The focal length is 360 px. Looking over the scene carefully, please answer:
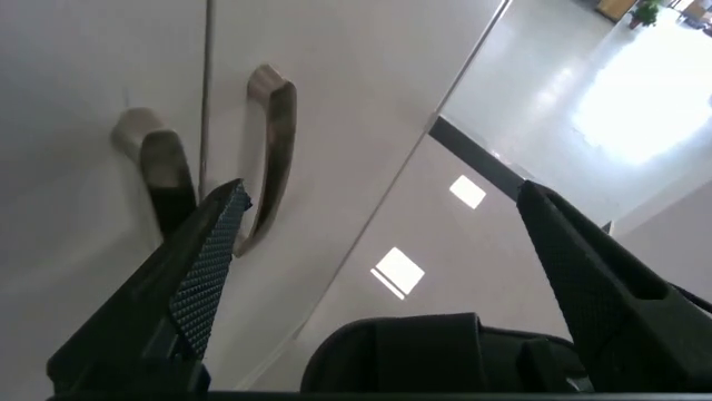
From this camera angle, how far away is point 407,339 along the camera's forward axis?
25.7 centimetres

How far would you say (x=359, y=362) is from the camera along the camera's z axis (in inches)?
10.21
